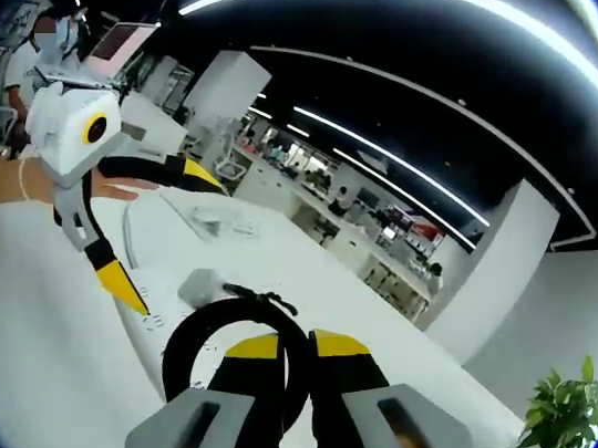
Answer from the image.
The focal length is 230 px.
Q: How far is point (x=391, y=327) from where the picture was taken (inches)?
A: 28in.
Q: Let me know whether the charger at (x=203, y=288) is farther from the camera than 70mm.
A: Yes.
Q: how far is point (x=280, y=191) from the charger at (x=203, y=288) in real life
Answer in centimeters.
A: 279cm.
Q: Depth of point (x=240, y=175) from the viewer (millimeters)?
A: 3308mm.
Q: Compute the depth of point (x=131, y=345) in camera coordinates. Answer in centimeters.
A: 18cm.
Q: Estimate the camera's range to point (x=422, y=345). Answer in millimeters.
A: 700mm.
